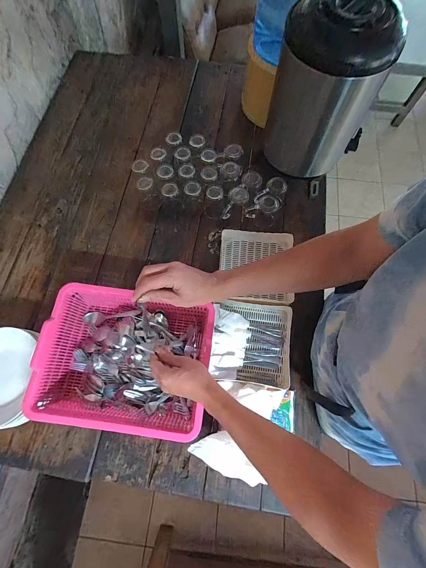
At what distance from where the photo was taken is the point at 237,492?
0.602 m

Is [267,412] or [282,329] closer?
[267,412]

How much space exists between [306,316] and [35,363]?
65.5 cm

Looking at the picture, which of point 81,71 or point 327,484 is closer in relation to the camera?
point 327,484

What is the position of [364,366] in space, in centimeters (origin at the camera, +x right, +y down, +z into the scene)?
(19.4, 10.5, 33.1)

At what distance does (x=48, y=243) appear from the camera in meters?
0.799

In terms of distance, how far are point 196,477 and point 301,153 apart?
0.947 m

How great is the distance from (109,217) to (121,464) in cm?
70.1

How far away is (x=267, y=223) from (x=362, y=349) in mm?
557

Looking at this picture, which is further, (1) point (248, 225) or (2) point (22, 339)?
(1) point (248, 225)

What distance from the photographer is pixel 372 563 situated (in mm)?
260

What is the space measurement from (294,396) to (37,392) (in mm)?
610

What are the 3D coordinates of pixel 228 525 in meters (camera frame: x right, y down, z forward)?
(0.064, 1.008, 1.081)

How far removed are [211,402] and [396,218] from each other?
0.380 m

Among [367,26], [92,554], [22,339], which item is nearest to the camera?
[367,26]

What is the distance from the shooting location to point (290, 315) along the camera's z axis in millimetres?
722

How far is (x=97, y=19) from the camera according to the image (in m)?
1.218

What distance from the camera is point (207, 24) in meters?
1.454

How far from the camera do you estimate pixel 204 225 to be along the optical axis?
840mm

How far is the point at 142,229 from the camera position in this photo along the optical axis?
0.819 metres

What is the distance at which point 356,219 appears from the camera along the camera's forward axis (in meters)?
1.630

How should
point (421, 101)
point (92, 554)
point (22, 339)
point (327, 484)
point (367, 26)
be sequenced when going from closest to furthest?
1. point (327, 484)
2. point (367, 26)
3. point (22, 339)
4. point (92, 554)
5. point (421, 101)

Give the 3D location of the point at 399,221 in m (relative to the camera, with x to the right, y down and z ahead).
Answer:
(0.226, -0.075, 0.313)
